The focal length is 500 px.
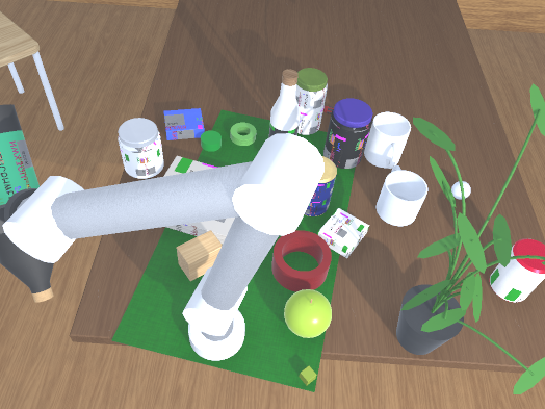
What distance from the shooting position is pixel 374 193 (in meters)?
1.081

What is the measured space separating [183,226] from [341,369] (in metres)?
1.073

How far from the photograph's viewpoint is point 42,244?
56.1 cm

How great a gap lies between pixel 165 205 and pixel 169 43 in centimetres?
99.3

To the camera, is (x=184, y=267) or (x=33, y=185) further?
(x=184, y=267)

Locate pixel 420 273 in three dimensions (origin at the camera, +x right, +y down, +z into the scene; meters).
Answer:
(0.287, 0.133, 0.954)

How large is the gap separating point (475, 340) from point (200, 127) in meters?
0.721

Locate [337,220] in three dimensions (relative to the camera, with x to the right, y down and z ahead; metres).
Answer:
(0.130, 0.031, 0.987)

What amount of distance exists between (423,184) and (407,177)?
41 millimetres

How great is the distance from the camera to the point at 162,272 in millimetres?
913

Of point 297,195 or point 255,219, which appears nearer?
point 297,195

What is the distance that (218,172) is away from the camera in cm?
50.8

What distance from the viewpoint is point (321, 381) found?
1.742m

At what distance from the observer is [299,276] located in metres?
0.871

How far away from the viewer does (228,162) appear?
110.5 centimetres

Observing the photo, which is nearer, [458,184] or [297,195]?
[297,195]

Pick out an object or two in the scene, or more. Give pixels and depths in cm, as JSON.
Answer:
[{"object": "block", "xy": [198, 254], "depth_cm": 87.3}, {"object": "mug", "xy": [404, 189], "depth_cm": 105.9}, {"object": "box", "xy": [183, 124], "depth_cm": 113.7}, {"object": "jar", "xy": [310, 99], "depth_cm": 109.5}]

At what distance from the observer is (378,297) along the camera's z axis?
0.913 m
